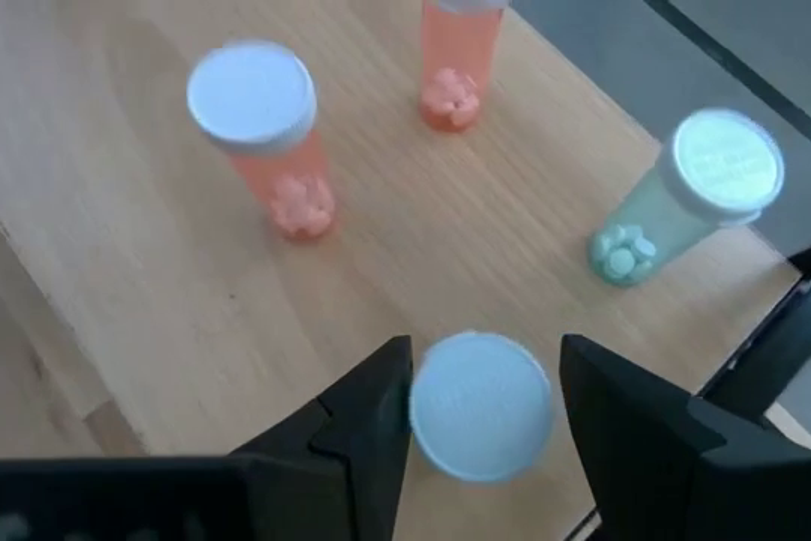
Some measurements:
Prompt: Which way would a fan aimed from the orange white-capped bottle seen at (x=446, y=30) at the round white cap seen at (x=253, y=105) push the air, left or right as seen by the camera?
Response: left

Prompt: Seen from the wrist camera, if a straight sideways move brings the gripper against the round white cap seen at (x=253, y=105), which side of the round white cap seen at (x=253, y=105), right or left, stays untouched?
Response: left

